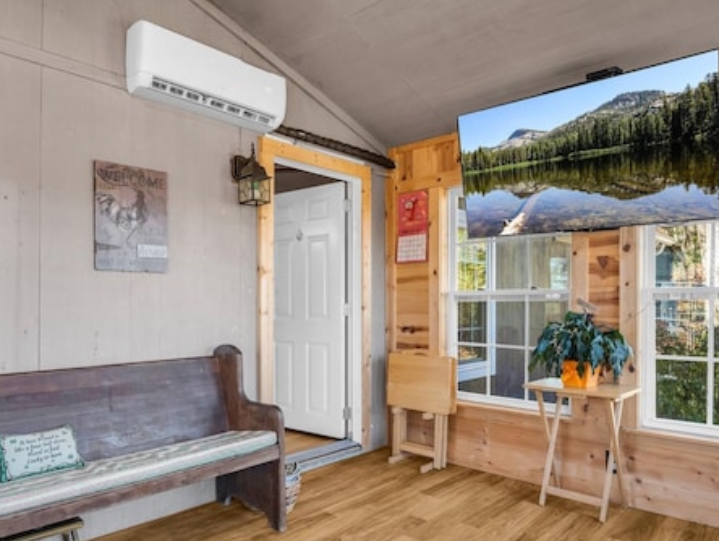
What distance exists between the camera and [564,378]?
10.2ft

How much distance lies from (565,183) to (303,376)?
2.51 m

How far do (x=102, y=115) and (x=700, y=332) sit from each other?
341 centimetres

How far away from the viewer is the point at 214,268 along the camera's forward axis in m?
3.26

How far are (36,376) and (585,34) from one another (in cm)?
324

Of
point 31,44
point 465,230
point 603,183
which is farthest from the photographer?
point 465,230

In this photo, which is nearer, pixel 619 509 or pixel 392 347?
pixel 619 509

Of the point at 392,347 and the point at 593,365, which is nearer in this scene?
the point at 593,365

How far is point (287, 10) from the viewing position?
3.30 meters

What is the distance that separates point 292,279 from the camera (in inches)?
182

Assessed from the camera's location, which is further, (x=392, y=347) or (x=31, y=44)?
(x=392, y=347)

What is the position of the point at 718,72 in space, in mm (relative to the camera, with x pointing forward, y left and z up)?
(2618, -1627, 897)

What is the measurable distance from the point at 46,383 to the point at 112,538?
88cm

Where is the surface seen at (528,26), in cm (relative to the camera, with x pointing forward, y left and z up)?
(308, -91, 131)

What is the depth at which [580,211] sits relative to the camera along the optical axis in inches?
125

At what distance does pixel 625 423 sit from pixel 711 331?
2.24 ft

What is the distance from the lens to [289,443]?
168 inches

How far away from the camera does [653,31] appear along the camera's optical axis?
292 centimetres

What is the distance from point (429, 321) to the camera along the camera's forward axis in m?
4.16

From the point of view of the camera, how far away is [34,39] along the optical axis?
259 cm

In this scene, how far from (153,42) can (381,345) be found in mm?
2677

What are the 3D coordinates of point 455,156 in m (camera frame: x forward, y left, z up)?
(4.06, -0.69, 0.82)

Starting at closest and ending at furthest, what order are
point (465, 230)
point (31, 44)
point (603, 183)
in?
point (31, 44)
point (603, 183)
point (465, 230)
